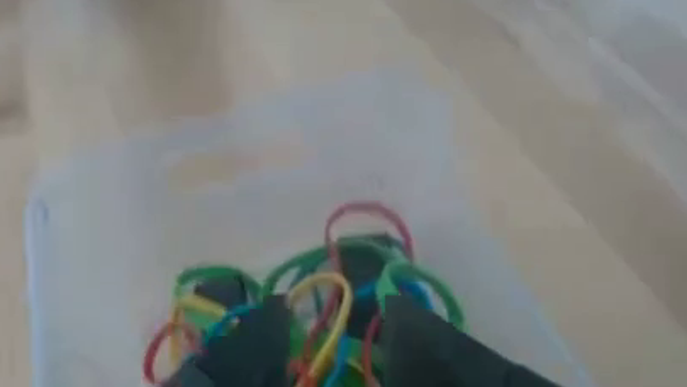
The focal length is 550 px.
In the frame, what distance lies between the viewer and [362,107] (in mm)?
311

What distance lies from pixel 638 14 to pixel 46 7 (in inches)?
15.63

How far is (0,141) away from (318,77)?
183 mm

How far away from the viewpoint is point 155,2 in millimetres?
383

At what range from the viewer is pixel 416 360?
8.6cm

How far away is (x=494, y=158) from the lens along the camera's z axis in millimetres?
286

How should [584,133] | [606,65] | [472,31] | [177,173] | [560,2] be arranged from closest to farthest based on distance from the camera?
[177,173] → [584,133] → [606,65] → [472,31] → [560,2]

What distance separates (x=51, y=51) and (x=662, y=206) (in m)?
0.358

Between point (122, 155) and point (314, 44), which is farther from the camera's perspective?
point (314, 44)

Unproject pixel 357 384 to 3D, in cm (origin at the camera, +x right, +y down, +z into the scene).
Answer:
(0.4, 6.0, 17.0)

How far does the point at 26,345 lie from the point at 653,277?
0.862ft

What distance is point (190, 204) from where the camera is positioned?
26.3cm

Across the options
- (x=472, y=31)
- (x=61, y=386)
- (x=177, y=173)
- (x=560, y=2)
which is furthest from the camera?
(x=560, y=2)

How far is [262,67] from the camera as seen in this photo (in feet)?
1.101

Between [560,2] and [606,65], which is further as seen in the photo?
[560,2]

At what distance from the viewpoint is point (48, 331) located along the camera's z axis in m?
0.214

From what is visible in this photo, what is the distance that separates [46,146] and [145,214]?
0.265ft

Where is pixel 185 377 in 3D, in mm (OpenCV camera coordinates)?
(-20, 23, 66)

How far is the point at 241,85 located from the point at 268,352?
26.6 cm

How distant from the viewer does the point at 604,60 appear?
342 millimetres

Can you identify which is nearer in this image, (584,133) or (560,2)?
(584,133)

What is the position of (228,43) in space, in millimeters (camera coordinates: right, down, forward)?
(-74, -95, 351)

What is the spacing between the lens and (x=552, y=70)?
1.101 ft
